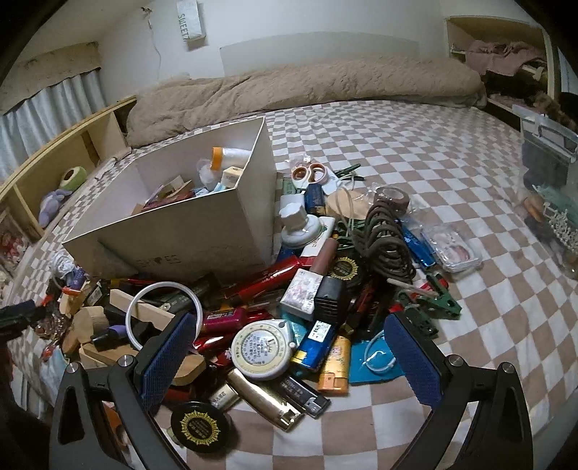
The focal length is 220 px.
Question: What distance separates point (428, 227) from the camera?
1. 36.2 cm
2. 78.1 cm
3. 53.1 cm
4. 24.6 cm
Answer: 4

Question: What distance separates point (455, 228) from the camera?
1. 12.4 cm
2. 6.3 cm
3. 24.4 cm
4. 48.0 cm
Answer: 3

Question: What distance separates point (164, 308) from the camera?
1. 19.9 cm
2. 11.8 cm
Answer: 1

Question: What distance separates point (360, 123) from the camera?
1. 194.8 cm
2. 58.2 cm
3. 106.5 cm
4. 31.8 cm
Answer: 2

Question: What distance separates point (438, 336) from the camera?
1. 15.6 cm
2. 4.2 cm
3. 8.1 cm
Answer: 1

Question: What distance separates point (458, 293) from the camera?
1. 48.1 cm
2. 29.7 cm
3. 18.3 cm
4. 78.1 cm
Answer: 3

